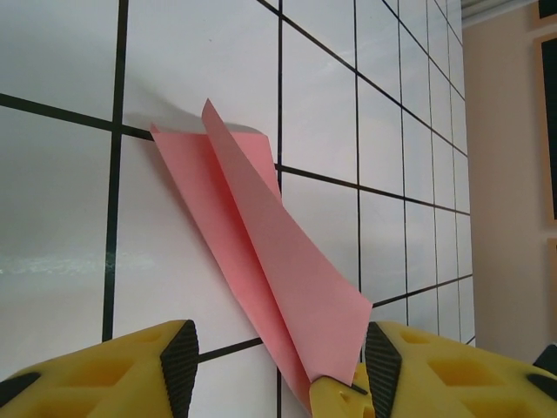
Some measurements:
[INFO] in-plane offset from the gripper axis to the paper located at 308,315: right: 14 millimetres, down: 51 millimetres
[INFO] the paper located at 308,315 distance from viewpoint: 172 millimetres
